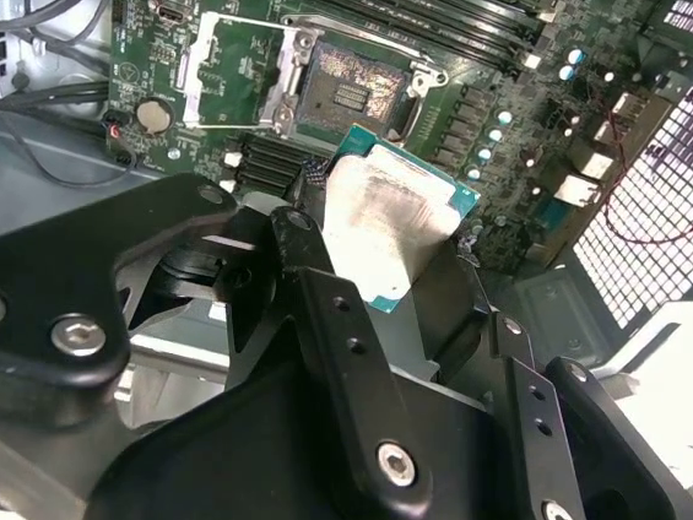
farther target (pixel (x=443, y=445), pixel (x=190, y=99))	pixel (x=190, y=99)
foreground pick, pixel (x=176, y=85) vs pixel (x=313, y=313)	pixel (x=313, y=313)
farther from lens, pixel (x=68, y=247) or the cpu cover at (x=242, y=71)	cpu cover at (x=242, y=71)
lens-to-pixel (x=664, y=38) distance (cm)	25.3
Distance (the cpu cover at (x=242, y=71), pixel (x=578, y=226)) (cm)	23.1
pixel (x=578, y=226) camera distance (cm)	31.2
